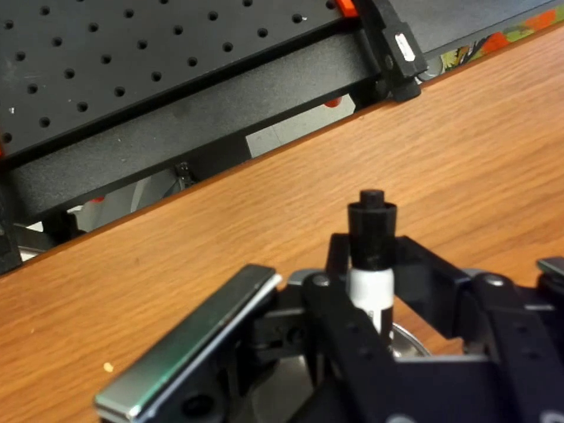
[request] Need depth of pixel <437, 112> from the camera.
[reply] 26.9cm
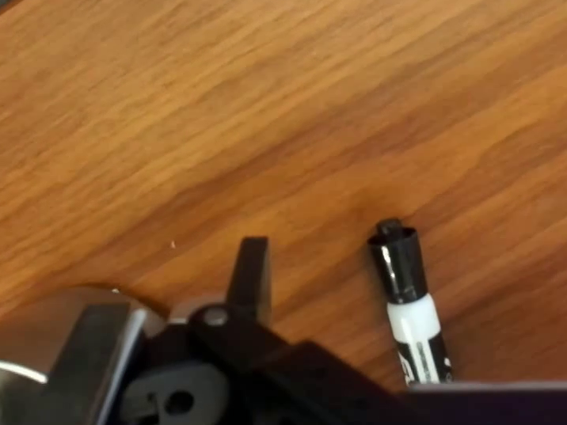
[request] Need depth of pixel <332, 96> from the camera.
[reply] 20.9cm
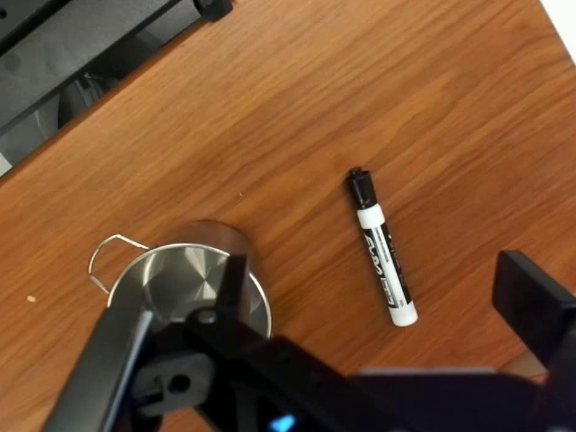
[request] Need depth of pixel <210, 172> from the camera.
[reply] 31.9cm
